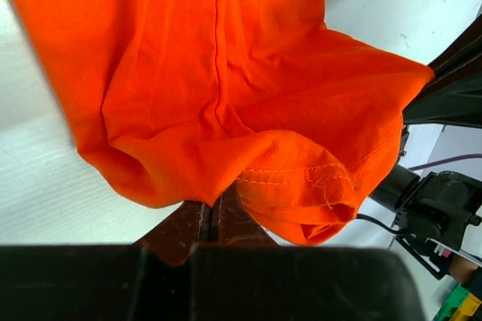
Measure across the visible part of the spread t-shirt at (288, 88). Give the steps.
True size ~ 19.4 cm
Edge pixels: (52, 88), (422, 88)
Apparent size = 422 - 52 = 370 px
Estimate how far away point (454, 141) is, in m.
0.69
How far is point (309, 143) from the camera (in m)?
0.15
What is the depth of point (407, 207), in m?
0.44
